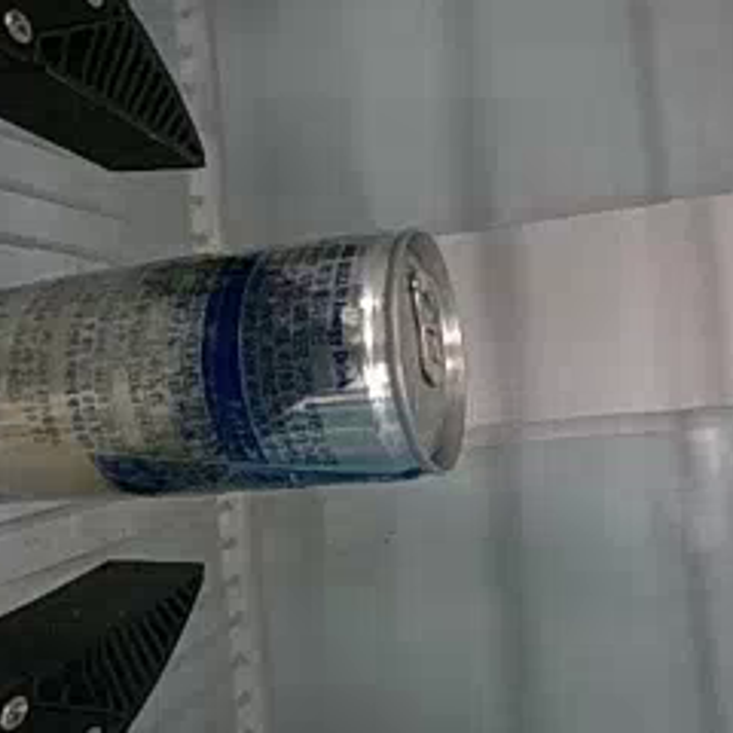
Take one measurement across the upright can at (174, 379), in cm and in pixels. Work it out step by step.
True size ≈ 4.9 cm
Opposite edges: (163, 259), (185, 493)
Size in pixels = √((185 − 163)² + (493 − 259)²) = 235 px
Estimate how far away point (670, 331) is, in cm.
26.4
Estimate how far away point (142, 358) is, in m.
0.127
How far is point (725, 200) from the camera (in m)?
0.258
